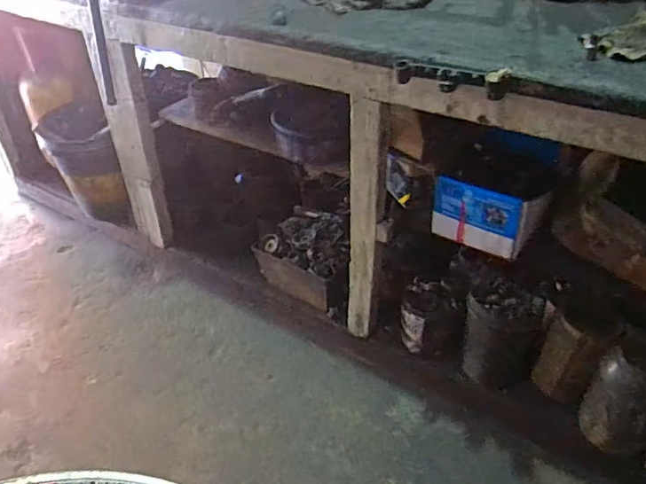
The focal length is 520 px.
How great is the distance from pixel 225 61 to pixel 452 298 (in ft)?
2.429

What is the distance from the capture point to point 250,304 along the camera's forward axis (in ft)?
5.206

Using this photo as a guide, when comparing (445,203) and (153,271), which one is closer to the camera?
(445,203)

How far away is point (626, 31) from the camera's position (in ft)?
2.778

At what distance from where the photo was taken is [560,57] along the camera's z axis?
83.3cm

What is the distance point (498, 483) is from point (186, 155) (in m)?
1.313

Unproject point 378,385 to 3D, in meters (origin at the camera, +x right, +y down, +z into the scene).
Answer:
(0.147, 0.378, 1.354)

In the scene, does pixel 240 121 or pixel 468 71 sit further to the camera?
pixel 240 121

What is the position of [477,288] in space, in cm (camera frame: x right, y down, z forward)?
(34.3, 10.3, 112.2)

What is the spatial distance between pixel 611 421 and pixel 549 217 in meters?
0.428

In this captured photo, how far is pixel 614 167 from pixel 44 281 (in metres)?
1.648

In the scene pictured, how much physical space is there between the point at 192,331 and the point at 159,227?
1.209 ft

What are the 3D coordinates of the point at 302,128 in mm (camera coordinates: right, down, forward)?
(-49, -270, 1235)

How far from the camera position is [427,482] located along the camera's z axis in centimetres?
111.5

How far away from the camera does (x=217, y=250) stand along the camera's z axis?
1.773 m

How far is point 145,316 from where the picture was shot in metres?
1.586

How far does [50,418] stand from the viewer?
1.302 m

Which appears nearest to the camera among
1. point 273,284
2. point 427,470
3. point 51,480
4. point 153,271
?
point 51,480

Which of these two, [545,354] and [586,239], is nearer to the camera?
[586,239]

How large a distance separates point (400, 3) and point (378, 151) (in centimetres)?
37.6

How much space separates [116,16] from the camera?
4.224ft

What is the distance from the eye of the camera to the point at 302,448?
1211mm

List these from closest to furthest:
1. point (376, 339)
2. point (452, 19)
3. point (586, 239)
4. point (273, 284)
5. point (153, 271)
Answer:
point (586, 239), point (452, 19), point (376, 339), point (273, 284), point (153, 271)
